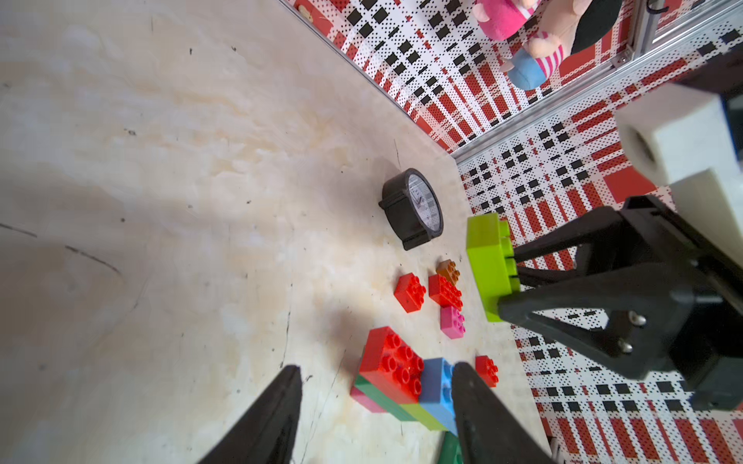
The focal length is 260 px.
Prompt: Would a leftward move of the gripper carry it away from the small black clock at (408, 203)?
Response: yes

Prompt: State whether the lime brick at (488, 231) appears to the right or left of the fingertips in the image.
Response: right

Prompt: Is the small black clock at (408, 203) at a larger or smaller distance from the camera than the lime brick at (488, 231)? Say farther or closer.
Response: farther

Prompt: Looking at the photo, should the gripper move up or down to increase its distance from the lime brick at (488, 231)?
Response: down

